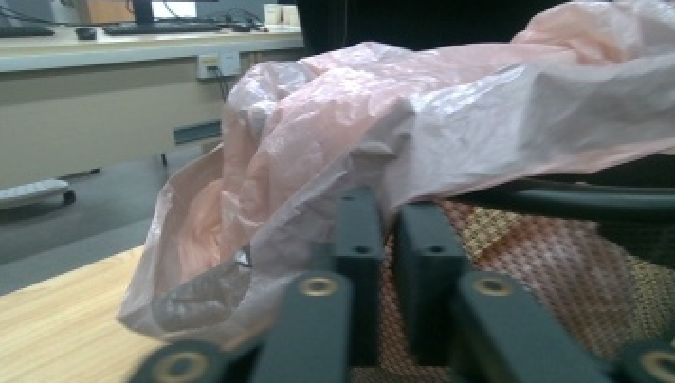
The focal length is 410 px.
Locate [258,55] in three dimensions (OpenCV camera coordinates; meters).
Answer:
(-0.323, -0.556, 1.700)

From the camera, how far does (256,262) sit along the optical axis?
0.135 meters

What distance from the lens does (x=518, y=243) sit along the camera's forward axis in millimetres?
157

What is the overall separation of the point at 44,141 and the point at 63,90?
6.94 inches

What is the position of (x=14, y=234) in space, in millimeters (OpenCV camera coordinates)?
(-1276, 169, 1617)

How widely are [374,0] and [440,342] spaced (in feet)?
5.355

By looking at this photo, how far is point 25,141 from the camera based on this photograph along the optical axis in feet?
4.197

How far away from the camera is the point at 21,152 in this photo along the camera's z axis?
1286 millimetres

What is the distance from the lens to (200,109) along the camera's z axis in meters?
1.618

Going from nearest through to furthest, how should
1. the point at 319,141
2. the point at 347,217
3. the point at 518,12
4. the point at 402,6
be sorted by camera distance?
1. the point at 347,217
2. the point at 319,141
3. the point at 518,12
4. the point at 402,6

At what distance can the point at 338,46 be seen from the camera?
1558 millimetres

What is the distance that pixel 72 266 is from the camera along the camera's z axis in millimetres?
1455

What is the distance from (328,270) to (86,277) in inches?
20.03

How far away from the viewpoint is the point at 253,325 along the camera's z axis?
13.6 cm

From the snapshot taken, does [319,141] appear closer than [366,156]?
No

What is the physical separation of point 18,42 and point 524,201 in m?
1.619

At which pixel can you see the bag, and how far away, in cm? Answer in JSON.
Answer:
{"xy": [467, 105], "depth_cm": 11.7}

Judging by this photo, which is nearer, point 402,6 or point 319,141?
point 319,141
